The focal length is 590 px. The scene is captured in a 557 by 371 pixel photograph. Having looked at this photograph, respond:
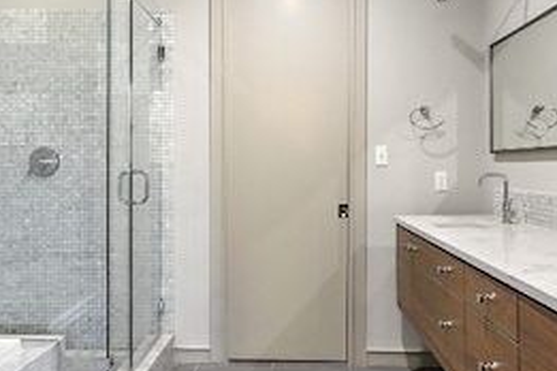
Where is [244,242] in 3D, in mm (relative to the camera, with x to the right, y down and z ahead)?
(-189, 316, 3351)

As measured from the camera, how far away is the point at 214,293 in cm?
333

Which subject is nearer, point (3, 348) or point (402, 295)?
point (3, 348)

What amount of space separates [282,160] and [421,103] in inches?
32.8

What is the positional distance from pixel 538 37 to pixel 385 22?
936 millimetres

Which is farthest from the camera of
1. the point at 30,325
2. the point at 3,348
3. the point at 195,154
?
the point at 195,154

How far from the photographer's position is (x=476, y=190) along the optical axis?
3.29m

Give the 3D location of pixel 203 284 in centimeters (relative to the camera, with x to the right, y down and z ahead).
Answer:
(-41, 55, 333)

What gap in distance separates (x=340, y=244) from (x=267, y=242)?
1.34ft

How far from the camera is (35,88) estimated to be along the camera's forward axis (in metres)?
2.80

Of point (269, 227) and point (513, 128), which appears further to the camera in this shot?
point (269, 227)

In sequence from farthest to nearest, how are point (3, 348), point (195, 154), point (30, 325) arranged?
point (195, 154) → point (30, 325) → point (3, 348)

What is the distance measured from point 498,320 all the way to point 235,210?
1927 mm

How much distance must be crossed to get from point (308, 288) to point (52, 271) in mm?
1352

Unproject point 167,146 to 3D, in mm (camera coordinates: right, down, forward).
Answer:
(-611, -220, 3294)

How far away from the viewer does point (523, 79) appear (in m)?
2.71

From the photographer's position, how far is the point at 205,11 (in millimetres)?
3272

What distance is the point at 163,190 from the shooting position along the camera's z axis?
3300 mm

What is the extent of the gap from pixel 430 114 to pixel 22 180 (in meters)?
2.12

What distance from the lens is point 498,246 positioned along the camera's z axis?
6.45 ft

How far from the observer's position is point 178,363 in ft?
10.9

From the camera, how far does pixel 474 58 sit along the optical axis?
327 centimetres
